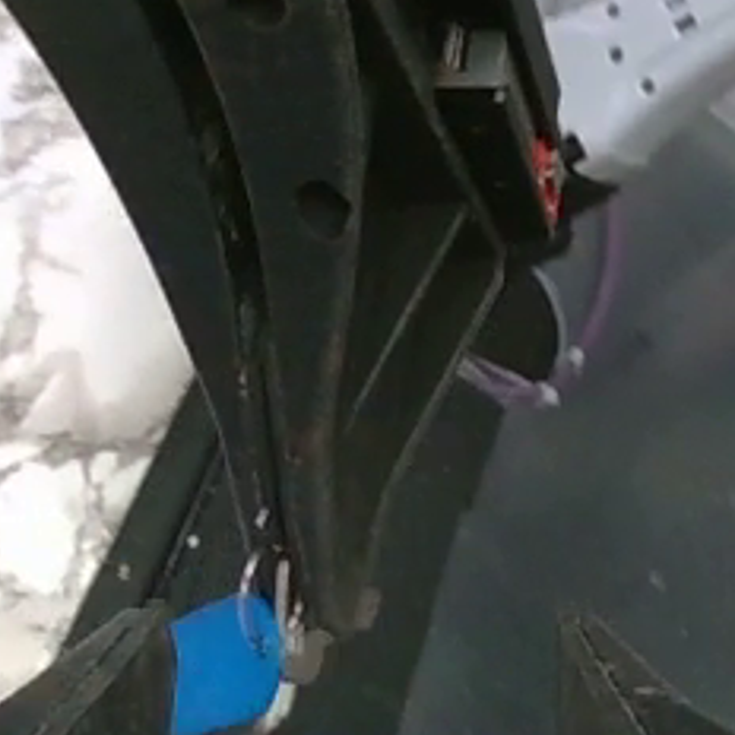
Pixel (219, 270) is 33cm above the tabletop.
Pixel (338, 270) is 34cm above the tabletop.
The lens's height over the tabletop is 48cm.
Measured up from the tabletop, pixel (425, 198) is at 33cm.
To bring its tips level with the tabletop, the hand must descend 36cm.
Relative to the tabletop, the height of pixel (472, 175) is 34cm.
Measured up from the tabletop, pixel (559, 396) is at 0cm.
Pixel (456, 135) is 34cm above the tabletop.
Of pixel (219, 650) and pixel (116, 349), pixel (116, 349) is lower.
